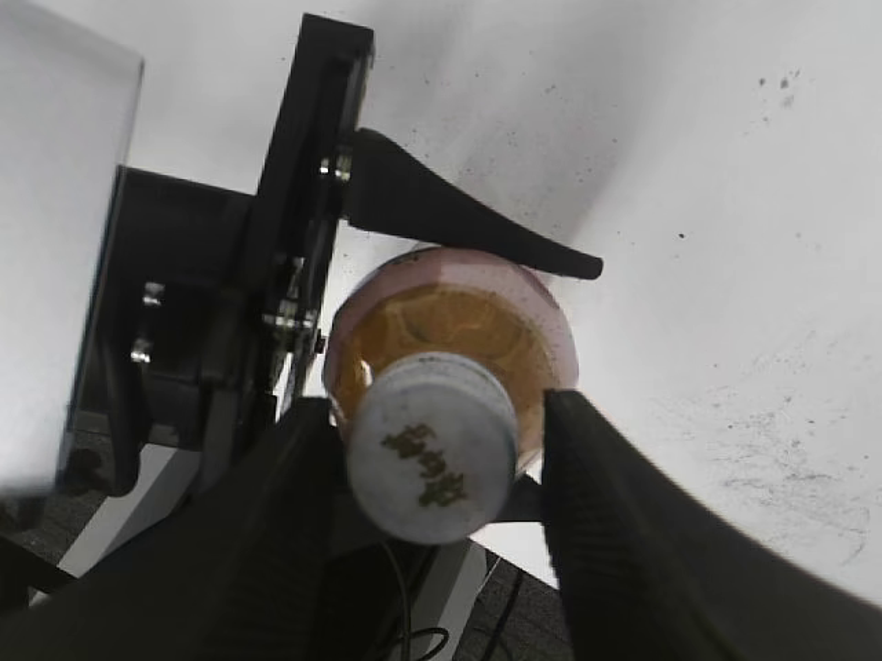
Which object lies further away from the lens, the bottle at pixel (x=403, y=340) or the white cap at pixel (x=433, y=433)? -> bottle
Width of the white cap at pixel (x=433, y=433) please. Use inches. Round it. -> 1
